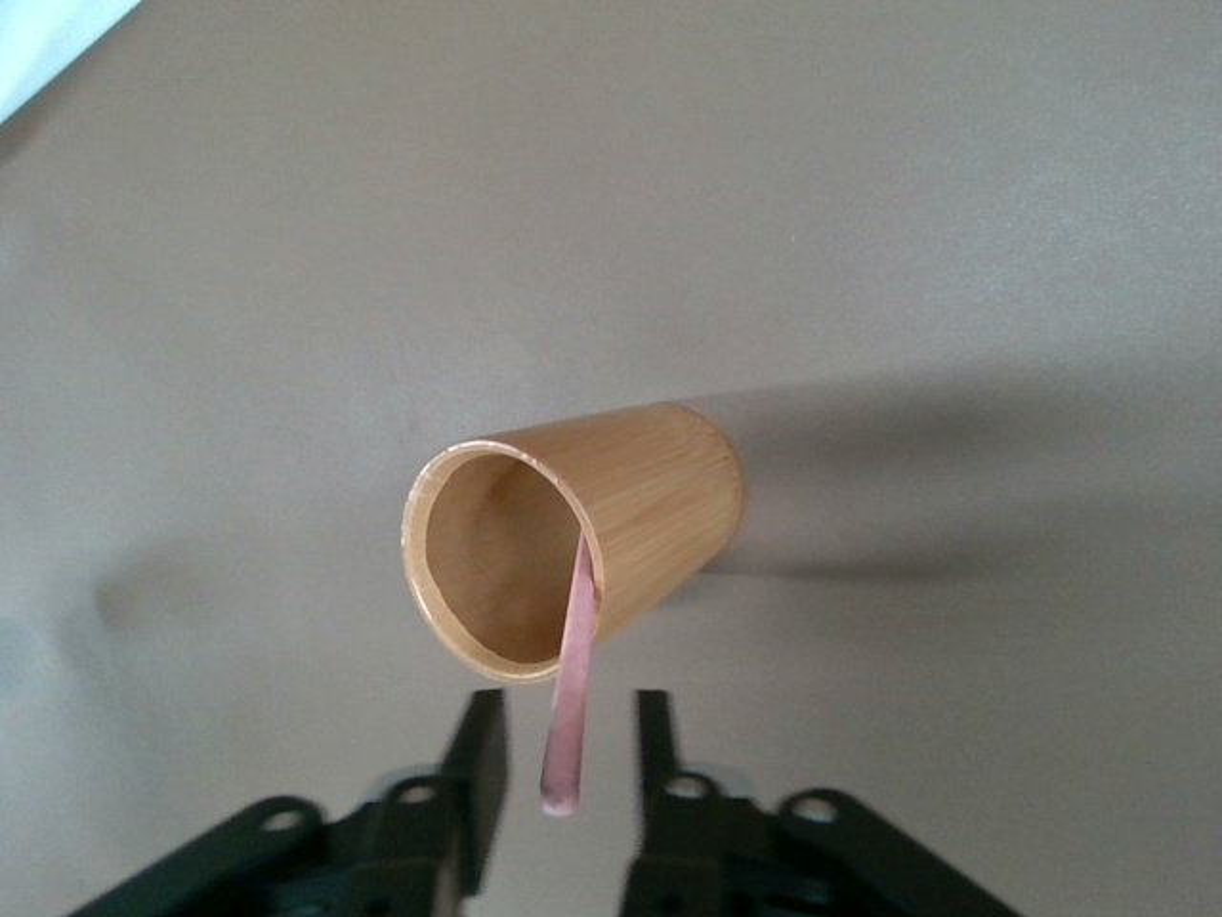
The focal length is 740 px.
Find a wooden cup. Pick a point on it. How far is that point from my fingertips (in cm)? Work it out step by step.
Where the fingertips would meet: at (567, 730), depth ~ 16.4 cm
Wooden cup: at (646, 478), depth ~ 26.2 cm
Forward = object depth - fingertip depth = 26.2 - 16.4 = 9.8 cm
Right of the fingertips ~ 2.2 cm
Down from the fingertips ~ -5.4 cm
Straight-line distance = sqrt(forward**2 + right**2 + down**2) = sqrt(9.8**2 + 2.2**2 + (-5.4)**2) = 11.4 cm
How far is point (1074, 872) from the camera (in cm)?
28.6
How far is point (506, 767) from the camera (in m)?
0.16
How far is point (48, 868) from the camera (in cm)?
78.2
